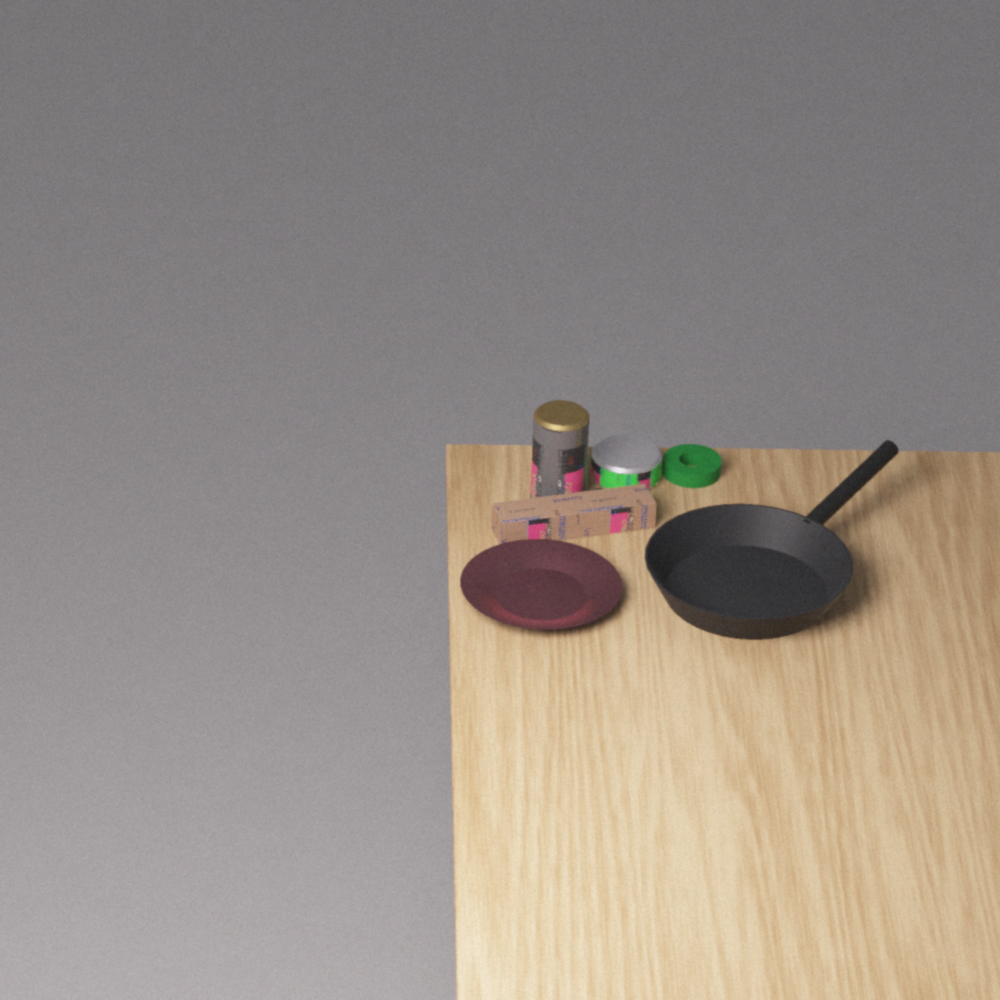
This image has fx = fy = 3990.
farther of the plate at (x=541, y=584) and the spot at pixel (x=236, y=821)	the spot at pixel (x=236, y=821)
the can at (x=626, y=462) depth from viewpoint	4.8 m
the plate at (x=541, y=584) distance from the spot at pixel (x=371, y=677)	1.3 m
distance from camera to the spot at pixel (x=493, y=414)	6.5 m
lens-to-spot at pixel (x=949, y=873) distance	4.2 m
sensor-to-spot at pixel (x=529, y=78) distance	7.6 m
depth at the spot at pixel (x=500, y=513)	4.7 m
